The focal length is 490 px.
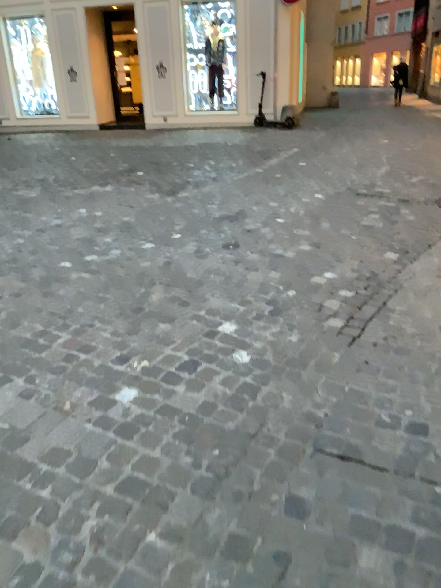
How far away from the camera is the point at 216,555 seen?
4.54 feet

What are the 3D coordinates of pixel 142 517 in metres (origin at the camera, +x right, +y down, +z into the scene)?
(-0.24, 0.71, 1.51)

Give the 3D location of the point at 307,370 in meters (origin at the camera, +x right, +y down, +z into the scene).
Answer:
(0.41, 0.38, 2.25)

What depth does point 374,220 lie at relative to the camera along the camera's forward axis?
14.2 ft

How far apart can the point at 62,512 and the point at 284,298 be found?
5.80 feet

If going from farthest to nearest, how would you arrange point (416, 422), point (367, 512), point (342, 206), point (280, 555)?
point (342, 206), point (416, 422), point (367, 512), point (280, 555)

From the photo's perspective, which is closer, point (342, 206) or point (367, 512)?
point (367, 512)

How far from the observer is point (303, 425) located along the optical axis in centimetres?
189

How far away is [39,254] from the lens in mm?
3875

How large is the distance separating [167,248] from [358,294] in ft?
5.06

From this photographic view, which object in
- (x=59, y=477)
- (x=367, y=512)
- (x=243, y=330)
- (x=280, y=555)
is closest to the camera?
(x=280, y=555)

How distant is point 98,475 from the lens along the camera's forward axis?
1675 millimetres

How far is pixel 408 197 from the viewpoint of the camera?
4.98 metres

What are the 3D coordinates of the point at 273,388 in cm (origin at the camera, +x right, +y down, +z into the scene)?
(23, 44, 212)

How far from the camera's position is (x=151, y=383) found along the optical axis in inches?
84.7

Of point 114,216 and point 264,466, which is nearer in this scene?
point 264,466

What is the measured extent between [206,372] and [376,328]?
963 millimetres

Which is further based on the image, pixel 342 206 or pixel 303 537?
pixel 342 206

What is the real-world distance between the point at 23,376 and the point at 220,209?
2.95 metres

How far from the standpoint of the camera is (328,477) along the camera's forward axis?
163 cm

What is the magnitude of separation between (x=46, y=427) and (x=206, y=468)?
67 cm

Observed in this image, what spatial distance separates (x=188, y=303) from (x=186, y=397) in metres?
0.90

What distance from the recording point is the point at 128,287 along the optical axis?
10.3ft
